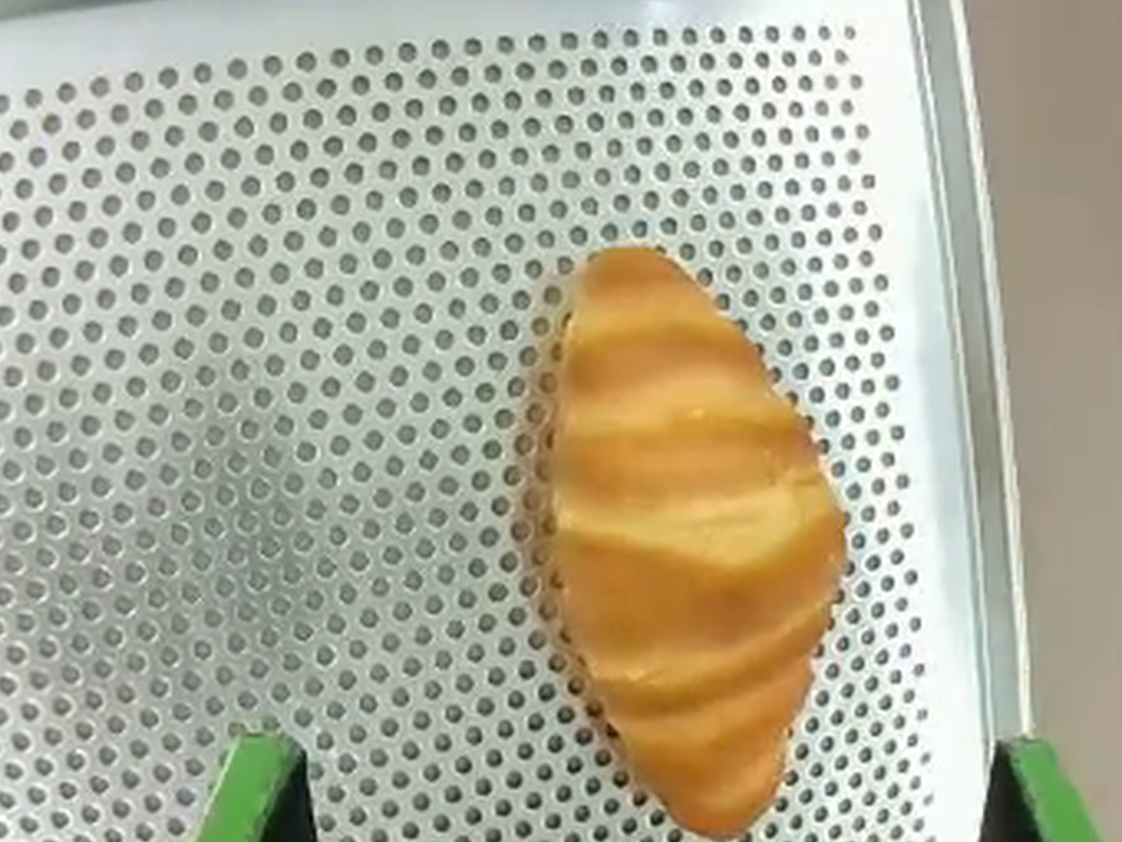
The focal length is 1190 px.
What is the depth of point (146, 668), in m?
0.261
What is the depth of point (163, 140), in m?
0.255
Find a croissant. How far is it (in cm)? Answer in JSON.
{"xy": [691, 536], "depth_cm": 25.3}
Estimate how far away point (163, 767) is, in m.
0.266
